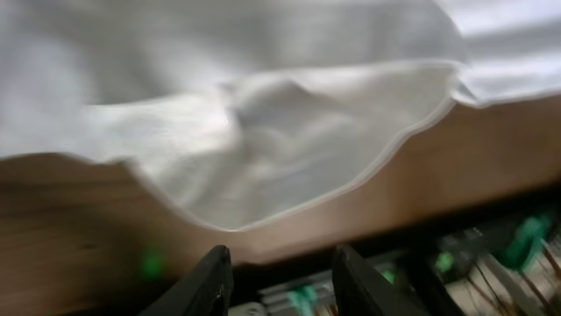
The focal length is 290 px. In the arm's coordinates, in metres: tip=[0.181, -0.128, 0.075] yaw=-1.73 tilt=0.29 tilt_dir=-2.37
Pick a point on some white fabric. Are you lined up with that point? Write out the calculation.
White fabric: pixel (267, 95)
Going straight down, the gripper lands at: (245, 127)
Gap right in the picture ~ 0.013 m
Gap up in the picture ~ 0.019 m
Picture right, in the arm's axes = (cos(yaw), sin(yaw)) = (cos(-1.73), sin(-1.73)) = (-0.159, -0.987)
Picture up, in the arm's axes = (-sin(yaw), cos(yaw)) = (0.987, -0.159)
Move = gap right * picture right + gap up * picture up = 0.013 * (-0.159, -0.987) + 0.019 * (0.987, -0.159) = (0.017, -0.016) m
New position = tip + move = (0.181, -0.128) + (0.017, -0.016) = (0.198, -0.144) m
Length of the move = sqrt(0.017**2 + (-0.016)**2) = 0.023 m
Lined up (within 0.02 m)? 0.023 >= 0.02, so no
